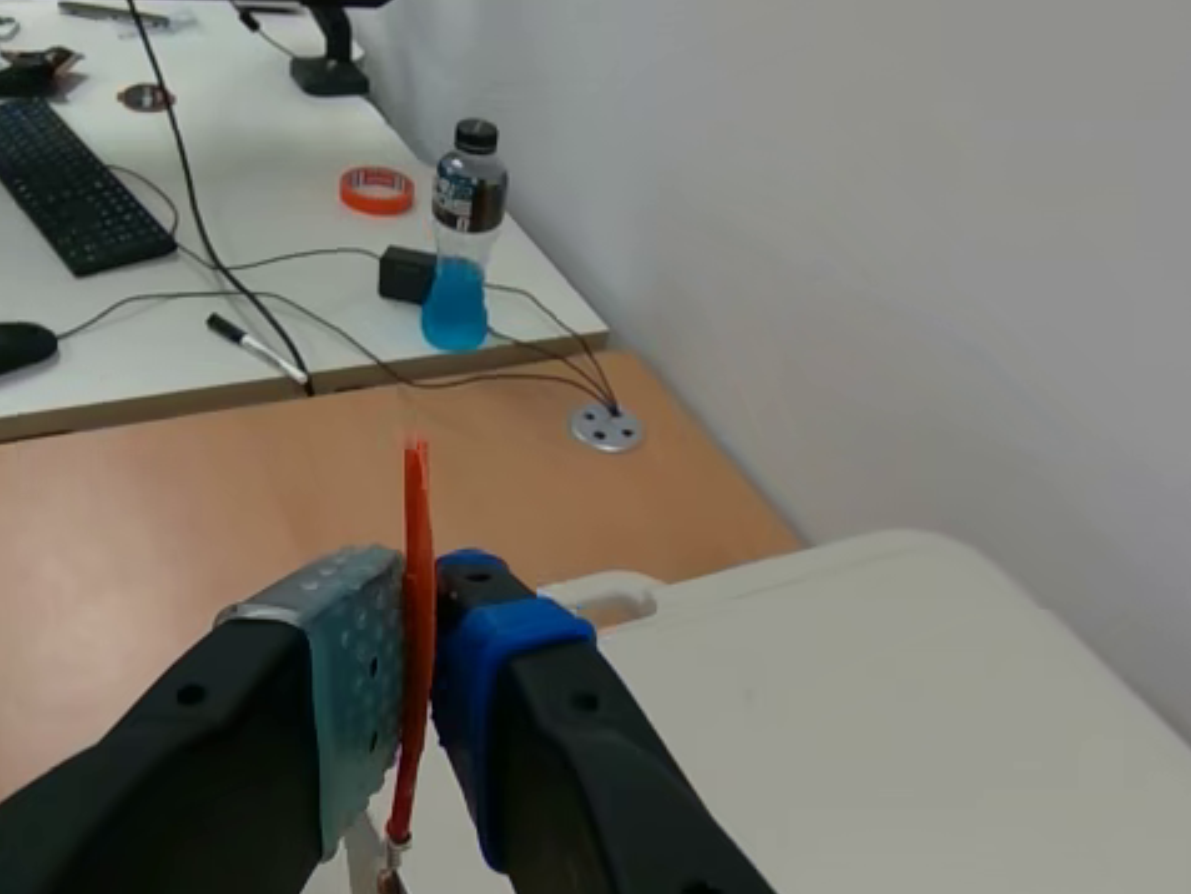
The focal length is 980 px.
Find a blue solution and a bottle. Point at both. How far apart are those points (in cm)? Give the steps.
Blue solution: at (455, 308), depth ≈ 99.8 cm
Bottle: at (473, 176), depth ≈ 88.2 cm
Gap in the image plane ≈ 9.3 cm
Depth gap = 99.8 - 88.2 = 11.6 cm
Total distance = √(gap in the image plane² + depth gap²) = √(9.3² + 11.6²) = 14.9 cm
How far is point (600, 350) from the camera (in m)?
1.08
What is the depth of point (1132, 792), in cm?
46.6
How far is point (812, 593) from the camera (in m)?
0.53
